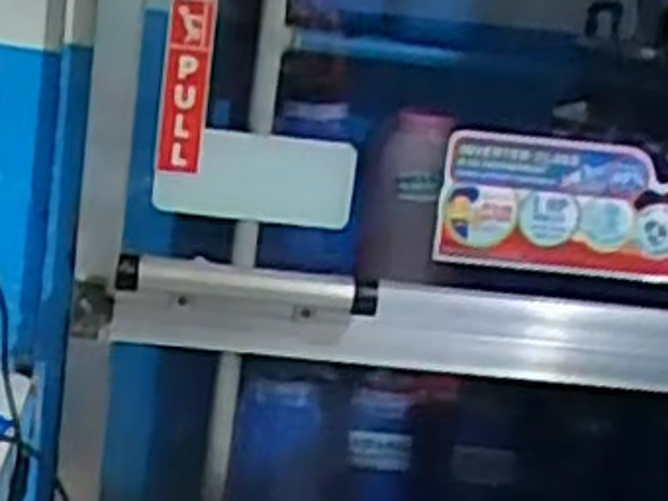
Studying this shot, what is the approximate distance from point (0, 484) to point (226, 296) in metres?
0.319

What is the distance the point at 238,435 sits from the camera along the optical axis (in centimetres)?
231.2

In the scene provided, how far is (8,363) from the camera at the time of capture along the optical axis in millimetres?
1377

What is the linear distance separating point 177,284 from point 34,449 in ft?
0.797

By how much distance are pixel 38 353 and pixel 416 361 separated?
441mm

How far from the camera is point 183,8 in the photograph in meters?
1.334

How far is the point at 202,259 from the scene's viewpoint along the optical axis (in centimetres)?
140.7

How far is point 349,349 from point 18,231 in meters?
0.400

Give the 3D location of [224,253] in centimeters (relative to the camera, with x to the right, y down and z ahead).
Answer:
(-13.3, 0.4, 149.3)

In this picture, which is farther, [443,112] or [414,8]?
[414,8]

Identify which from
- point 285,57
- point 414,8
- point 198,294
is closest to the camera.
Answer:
point 198,294

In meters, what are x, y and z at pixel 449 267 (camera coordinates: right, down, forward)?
(0.134, 0.019, 1.468)

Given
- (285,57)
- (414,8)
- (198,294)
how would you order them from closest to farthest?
(198,294)
(285,57)
(414,8)

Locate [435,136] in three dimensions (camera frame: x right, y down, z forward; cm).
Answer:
(19.4, -22.1, 240.4)

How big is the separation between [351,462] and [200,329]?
1.159m

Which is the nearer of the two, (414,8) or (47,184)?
(47,184)

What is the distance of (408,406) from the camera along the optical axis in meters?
2.436

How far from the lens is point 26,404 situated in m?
1.369

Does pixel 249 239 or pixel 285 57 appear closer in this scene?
pixel 249 239

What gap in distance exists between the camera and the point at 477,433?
8.089 feet

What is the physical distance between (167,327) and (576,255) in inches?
19.18

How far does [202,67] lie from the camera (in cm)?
141.4

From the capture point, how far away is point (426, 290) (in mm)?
1433
